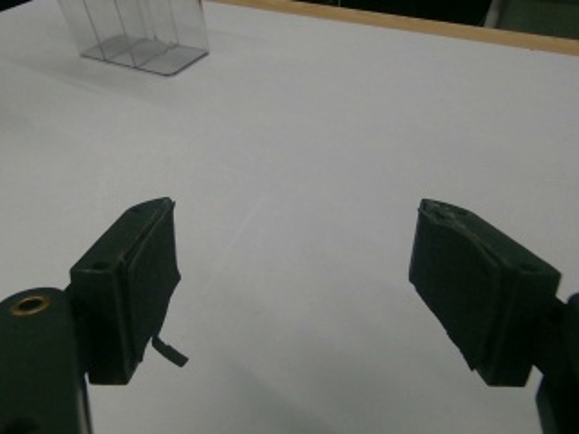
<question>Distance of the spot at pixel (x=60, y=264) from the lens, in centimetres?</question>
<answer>About 18.9 centimetres.</answer>
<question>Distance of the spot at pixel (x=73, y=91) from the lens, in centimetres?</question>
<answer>About 32.2 centimetres.</answer>
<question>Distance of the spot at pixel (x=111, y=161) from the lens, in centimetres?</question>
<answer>About 24.9 centimetres.</answer>
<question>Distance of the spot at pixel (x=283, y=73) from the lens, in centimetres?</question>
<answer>About 32.9 centimetres.</answer>
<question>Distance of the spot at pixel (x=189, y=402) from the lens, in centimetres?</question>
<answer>About 14.3 centimetres.</answer>
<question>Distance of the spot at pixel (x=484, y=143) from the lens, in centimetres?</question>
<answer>About 24.8 centimetres.</answer>
